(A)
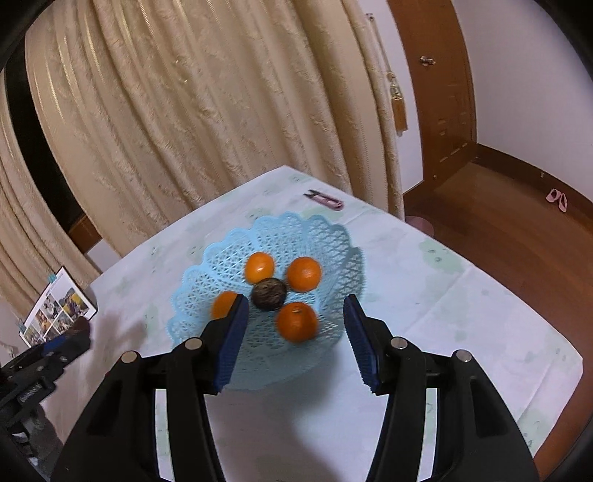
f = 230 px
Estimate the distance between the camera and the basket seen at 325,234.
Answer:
Its depth is about 10.0in.
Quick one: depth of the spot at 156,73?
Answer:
About 18.5in.
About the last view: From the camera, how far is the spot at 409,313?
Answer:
The depth is 7.5in.
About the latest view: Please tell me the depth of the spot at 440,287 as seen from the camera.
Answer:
The spot at 440,287 sits about 7.7in away.
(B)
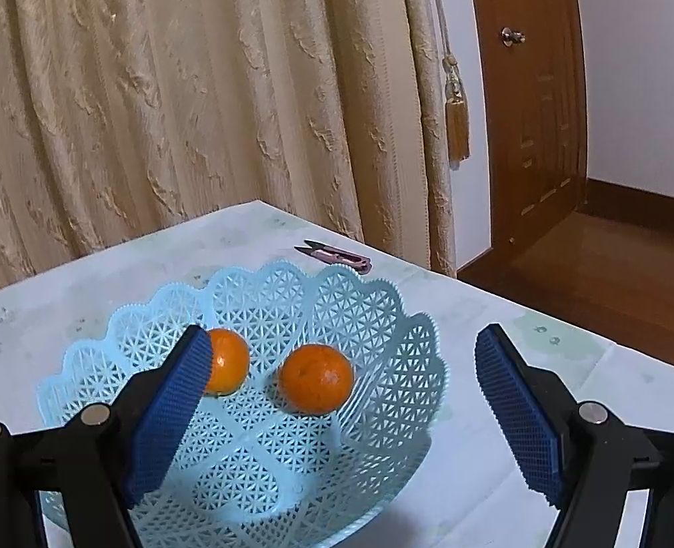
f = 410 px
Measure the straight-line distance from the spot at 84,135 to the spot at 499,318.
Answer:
That's roughly 28.2in.
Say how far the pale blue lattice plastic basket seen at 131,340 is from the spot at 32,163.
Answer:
22.4in or so.
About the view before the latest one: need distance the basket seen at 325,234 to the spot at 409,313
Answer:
Roughly 4.9in in a straight line.
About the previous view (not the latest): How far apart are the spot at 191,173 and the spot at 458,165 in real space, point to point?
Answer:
76.1in or so.
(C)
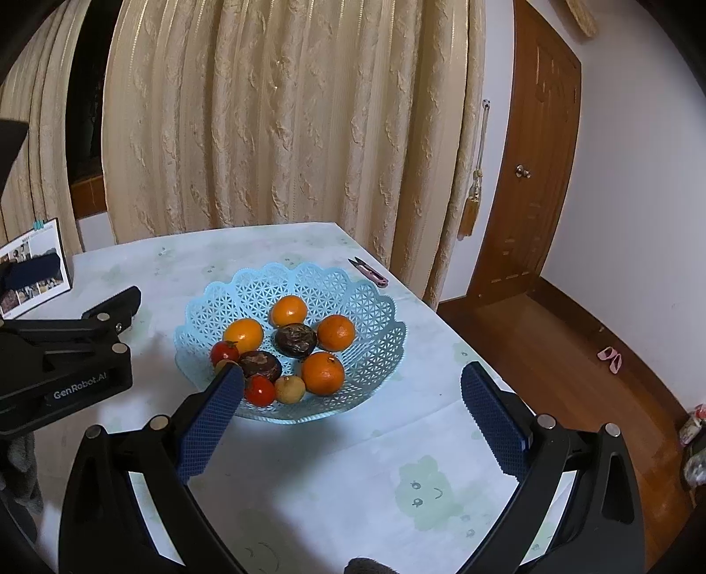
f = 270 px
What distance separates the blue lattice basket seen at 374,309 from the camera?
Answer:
The depth is 11.4in.
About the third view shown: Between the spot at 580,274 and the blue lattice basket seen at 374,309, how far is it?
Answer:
Around 86.1in, point to point.
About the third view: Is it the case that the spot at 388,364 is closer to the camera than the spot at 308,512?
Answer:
No
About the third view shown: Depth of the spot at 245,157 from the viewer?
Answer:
Maybe 26.6in.
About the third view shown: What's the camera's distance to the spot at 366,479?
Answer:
Approximately 6.6in.
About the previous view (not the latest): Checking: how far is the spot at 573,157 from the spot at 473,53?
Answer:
Roughly 40.2in in a straight line.
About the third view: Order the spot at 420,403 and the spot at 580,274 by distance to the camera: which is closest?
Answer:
The spot at 420,403, it seems.
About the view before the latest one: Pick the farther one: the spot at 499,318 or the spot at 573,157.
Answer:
My answer is the spot at 573,157.
